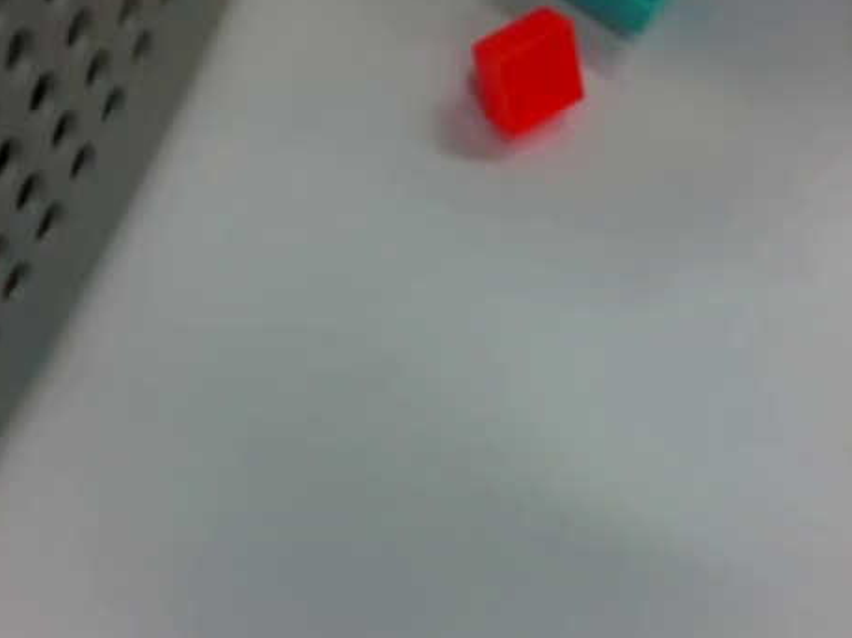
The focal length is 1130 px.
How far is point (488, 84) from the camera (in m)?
0.205
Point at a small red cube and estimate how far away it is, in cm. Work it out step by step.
Position in the image: (529, 66)
Edge pixels: (480, 96), (575, 49)
Span in the image = √((575 - 480)² + (96 - 49)²) = 106 px
Real span ≈ 1.8 cm
Depth = focal length · real span / span in the image = 1130 · 1.8 / 106 = 19.2 cm
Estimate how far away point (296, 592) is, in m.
0.196
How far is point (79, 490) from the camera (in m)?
0.200
